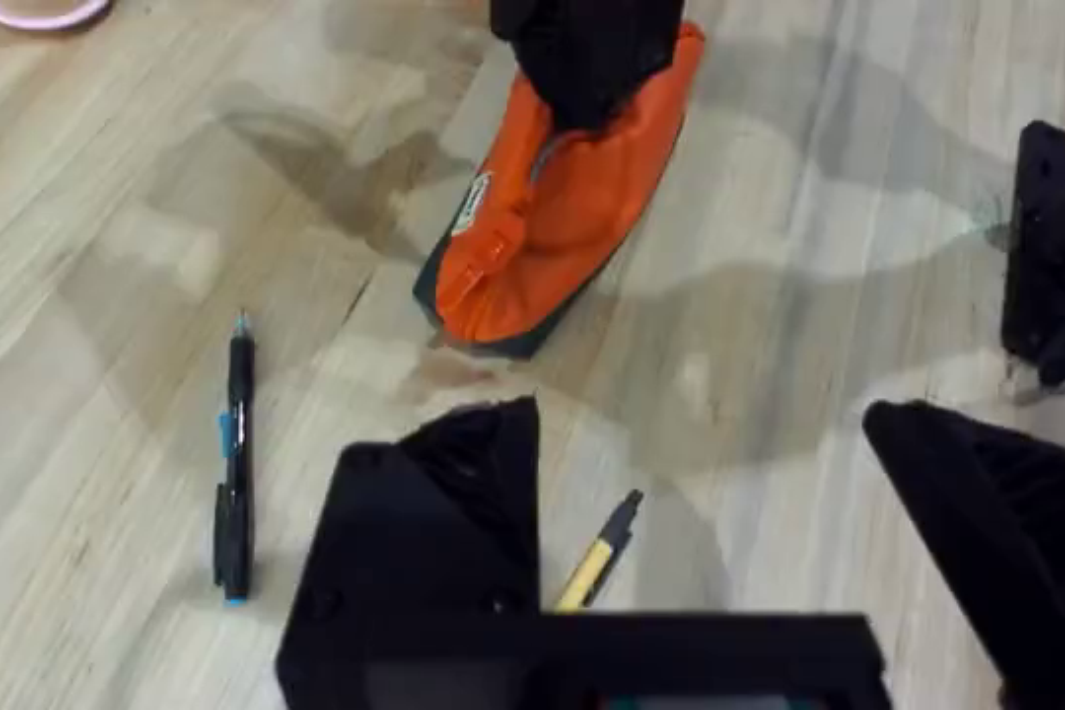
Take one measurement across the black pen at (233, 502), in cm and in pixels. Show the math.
Physical size ≈ 13.1 cm
Endpoints: (233, 334), (233, 604)
Size in pixels = 604 - 334 = 270 px
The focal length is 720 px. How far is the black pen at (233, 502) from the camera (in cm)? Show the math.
Distance from the camera = focal length * physical size / size in pixels = 720 * 13.1 / 270 = 34.9 cm
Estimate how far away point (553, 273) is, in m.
0.364
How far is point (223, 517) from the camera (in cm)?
33.5
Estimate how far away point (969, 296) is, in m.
0.477
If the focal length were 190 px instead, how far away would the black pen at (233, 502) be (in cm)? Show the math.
Distance from the camera = focal length * physical size / size in pixels = 190 * 13.1 / 270 = 9.2 cm
